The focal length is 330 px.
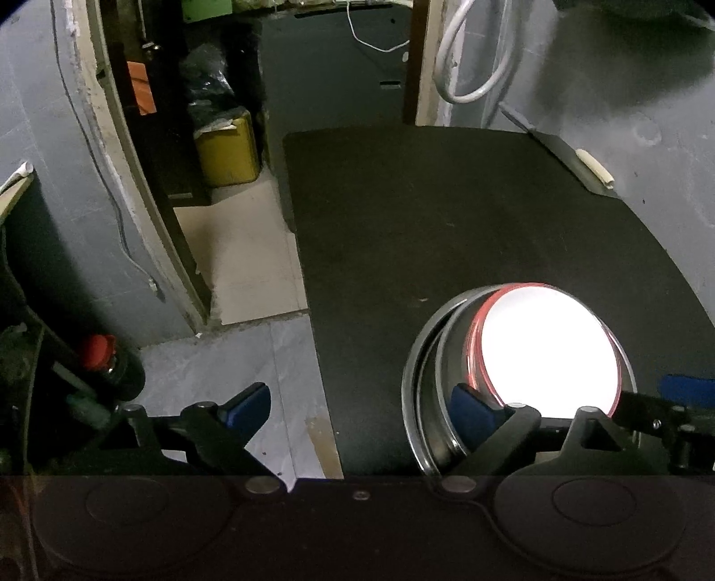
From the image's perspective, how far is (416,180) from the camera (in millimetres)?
354

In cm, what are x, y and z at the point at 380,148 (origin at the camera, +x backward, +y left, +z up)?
(-39.7, -2.4, 20.2)

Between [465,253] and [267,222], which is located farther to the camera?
[267,222]

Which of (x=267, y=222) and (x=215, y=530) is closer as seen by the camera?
(x=215, y=530)

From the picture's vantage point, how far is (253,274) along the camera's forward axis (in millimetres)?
1232

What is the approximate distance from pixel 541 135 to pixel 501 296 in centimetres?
48.3

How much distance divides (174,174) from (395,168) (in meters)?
1.385

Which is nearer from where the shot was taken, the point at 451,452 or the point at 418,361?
the point at 451,452

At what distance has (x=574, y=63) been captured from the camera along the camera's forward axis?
372 millimetres

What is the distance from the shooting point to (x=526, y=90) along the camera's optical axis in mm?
518

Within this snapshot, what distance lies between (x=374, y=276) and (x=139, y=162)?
2.331 feet

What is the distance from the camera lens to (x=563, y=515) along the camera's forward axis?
0.142ft

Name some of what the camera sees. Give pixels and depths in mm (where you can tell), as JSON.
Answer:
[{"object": "steel plate", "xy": [414, 380], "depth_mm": 183}, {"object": "steel bowl", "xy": [452, 362]}, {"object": "black counter", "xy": [469, 215], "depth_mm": 323}]

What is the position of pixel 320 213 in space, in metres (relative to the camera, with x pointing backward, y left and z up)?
(-0.312, 0.040, 0.088)

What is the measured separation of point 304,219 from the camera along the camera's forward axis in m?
0.306

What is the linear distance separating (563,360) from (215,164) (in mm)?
1669

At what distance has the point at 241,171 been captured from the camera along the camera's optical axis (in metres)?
1.507

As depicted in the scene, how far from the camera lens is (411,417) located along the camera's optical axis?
0.169m
